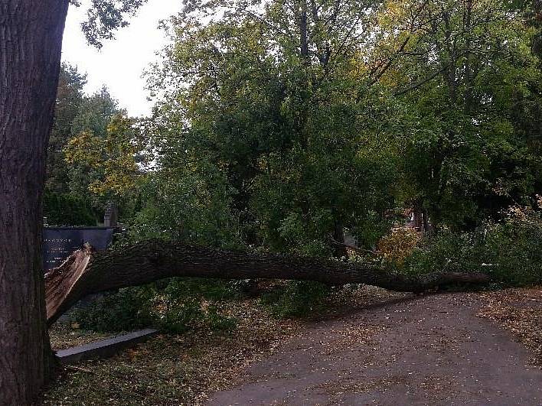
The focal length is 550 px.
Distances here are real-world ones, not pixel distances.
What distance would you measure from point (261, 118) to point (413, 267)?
5.08 metres

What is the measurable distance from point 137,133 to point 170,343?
8.40 m

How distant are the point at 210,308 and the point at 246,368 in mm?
1831

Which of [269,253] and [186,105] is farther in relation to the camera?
[186,105]

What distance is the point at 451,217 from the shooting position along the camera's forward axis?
18.9 m

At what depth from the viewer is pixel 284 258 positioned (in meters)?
9.09

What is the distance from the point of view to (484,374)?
5.70 meters

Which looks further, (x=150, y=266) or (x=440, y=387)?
(x=150, y=266)

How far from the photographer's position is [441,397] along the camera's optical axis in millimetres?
4922

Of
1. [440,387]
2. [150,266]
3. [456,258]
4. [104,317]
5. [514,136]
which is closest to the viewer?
[440,387]

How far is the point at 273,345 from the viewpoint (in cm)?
789

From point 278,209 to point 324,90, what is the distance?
290 cm

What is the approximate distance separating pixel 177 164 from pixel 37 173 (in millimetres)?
8090

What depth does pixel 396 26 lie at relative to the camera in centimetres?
1666

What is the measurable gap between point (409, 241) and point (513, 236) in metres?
2.66

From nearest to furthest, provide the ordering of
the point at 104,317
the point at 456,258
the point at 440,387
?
1. the point at 440,387
2. the point at 104,317
3. the point at 456,258

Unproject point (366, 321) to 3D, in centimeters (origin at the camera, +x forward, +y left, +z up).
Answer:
(918, -160, -200)

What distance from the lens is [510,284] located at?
43.0 ft

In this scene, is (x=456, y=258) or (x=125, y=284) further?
(x=456, y=258)

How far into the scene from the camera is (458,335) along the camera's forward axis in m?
7.77

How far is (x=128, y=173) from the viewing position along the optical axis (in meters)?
15.9

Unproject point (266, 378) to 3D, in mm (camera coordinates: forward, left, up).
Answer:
(6156, 56, -1978)

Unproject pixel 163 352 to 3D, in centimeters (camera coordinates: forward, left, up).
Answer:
(706, 139, -194)
